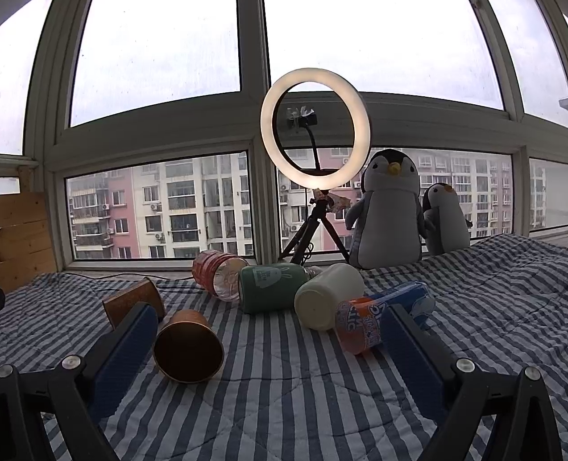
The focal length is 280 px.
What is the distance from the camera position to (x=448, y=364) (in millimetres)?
65

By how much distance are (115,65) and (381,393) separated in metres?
1.00

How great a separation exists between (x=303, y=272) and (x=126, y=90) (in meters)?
0.72

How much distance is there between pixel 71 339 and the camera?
303 millimetres

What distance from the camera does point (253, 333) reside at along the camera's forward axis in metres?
0.36

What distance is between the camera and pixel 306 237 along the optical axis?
603 millimetres

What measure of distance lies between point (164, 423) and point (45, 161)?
91.2 centimetres

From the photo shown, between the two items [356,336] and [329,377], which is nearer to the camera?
[329,377]

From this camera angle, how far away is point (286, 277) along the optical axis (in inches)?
17.07

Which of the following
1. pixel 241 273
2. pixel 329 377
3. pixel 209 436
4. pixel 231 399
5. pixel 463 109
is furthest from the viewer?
pixel 463 109

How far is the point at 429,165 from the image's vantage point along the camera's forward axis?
0.72 metres

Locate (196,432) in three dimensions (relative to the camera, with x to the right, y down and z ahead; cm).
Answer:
(-7.1, 17.3, 17.9)

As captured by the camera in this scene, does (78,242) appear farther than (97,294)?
Yes

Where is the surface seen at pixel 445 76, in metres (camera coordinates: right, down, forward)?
(0.539, -0.497, 0.686)

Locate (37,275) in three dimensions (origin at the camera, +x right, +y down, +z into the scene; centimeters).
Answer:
(-70.5, 13.4, 54.9)

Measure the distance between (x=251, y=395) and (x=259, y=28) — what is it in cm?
81.8

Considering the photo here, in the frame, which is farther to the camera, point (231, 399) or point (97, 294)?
point (97, 294)

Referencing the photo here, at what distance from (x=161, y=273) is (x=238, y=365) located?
0.49m

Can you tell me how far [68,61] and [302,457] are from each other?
45.56 inches

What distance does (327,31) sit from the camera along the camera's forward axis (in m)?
0.66

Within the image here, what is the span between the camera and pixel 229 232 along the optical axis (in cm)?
75.8

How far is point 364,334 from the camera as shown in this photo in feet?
0.91

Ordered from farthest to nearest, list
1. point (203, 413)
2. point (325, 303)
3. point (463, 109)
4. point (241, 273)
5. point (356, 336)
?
1. point (463, 109)
2. point (241, 273)
3. point (325, 303)
4. point (356, 336)
5. point (203, 413)
